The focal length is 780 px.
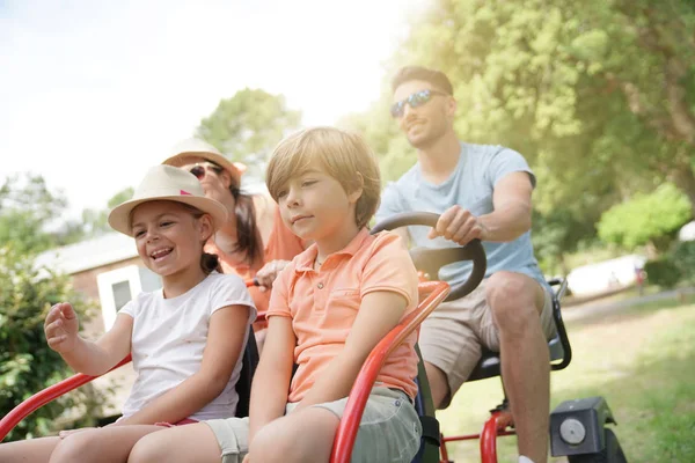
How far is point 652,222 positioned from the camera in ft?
68.0

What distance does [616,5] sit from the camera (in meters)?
14.4

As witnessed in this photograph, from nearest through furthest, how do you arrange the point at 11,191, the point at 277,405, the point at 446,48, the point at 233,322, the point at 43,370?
the point at 277,405 < the point at 233,322 < the point at 43,370 < the point at 446,48 < the point at 11,191

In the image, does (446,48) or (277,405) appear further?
(446,48)

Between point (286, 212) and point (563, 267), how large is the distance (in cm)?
2750

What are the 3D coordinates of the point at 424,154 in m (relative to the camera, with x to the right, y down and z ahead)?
(0.31, -0.31, 3.16)

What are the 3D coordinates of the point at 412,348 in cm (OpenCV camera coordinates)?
(17, 30, 196)

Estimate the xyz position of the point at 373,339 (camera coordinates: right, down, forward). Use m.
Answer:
(0.06, 0.25, 1.79)

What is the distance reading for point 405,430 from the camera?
5.85 ft

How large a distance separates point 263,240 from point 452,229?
131cm

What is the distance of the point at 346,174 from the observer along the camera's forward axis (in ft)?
6.57

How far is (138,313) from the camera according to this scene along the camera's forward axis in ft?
8.21

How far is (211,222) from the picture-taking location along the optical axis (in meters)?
2.56

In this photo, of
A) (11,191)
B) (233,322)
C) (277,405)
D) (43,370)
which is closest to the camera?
(277,405)

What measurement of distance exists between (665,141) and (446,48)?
4.83 m

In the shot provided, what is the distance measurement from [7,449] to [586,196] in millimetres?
25585

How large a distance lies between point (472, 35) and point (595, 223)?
13.3m

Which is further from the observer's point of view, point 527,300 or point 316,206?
point 527,300

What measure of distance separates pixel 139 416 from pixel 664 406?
4.62 m

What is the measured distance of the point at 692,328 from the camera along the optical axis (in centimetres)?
1013

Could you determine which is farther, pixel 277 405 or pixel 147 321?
pixel 147 321

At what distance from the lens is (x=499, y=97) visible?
14969mm

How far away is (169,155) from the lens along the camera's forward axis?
126 inches
